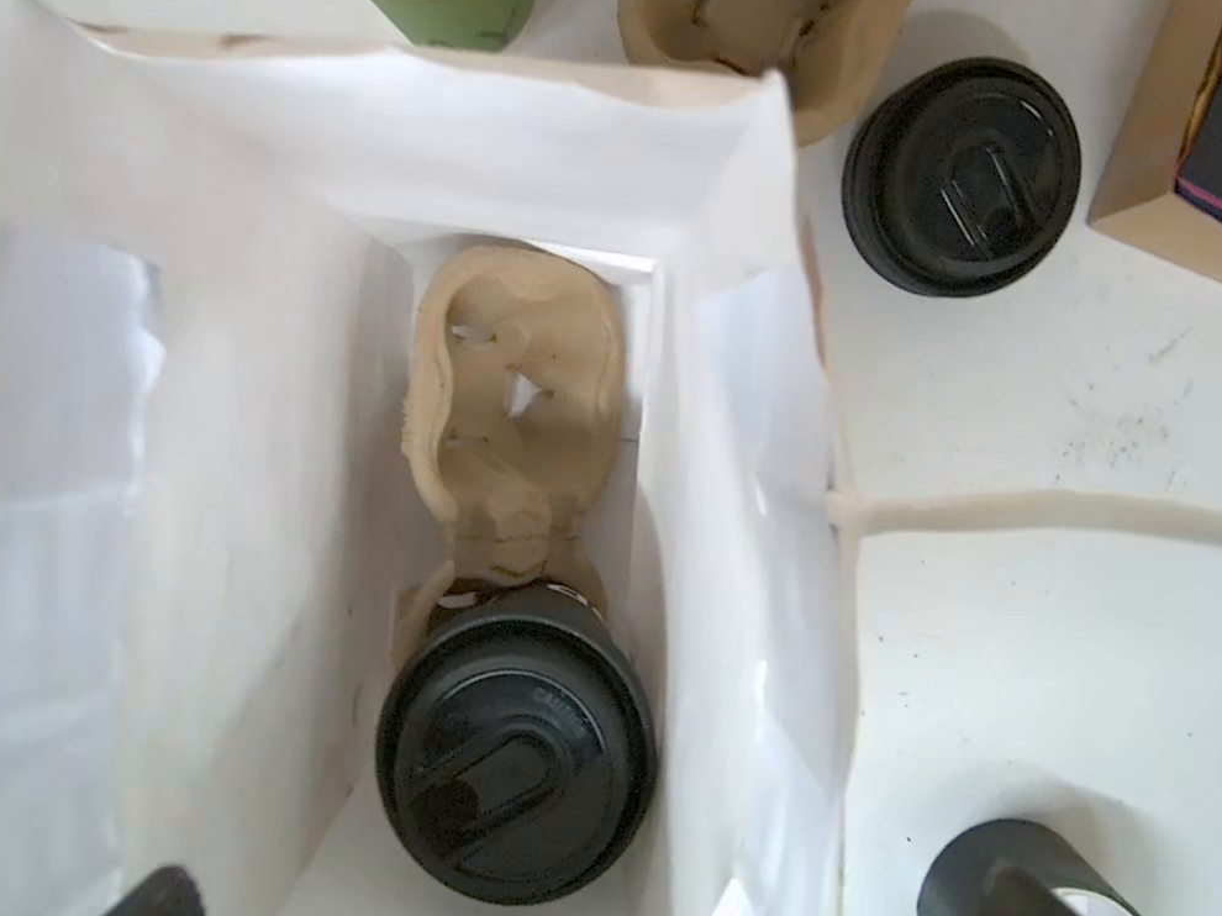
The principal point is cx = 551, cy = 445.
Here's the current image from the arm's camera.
> What translation vector, in inches, points from the camera to the brown cardboard carrier? Axes: x forward, y left, z up.
(12.9, 1.0, 0.8)
> I need the 3D location of the takeout coffee in the camera's coordinate frame (x forward, y left, z up). What is it in inches?
(10.0, 0.9, -3.6)
